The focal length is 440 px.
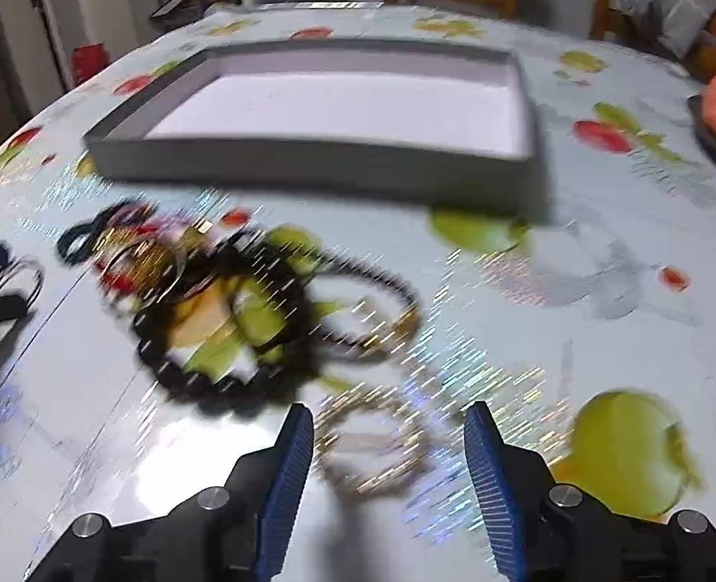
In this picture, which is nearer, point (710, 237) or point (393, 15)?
point (710, 237)

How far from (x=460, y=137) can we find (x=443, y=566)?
0.254 meters

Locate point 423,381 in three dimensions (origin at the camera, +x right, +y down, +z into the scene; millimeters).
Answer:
(24, 34, 160)

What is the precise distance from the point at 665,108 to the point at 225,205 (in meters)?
0.437

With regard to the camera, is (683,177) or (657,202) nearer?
(657,202)

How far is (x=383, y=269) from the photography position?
7.88 inches

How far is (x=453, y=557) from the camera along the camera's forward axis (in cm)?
11.5

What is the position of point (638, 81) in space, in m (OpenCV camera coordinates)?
(0.326, -0.255, 0.393)

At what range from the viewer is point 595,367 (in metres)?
0.158

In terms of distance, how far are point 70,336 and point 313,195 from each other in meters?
0.152

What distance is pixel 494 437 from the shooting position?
94 mm

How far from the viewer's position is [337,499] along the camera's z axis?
5.16 inches

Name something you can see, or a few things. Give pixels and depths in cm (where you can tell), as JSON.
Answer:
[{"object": "blurred pearly beaded bracelet", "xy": [374, 449]}, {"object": "shallow grey cardboard tray", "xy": [318, 170], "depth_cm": 22.7}]

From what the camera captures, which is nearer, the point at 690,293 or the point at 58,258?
the point at 690,293

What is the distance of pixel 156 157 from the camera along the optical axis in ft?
0.788

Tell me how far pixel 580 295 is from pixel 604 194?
0.099 m

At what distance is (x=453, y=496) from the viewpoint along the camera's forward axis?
129 millimetres

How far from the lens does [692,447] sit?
12.8 centimetres
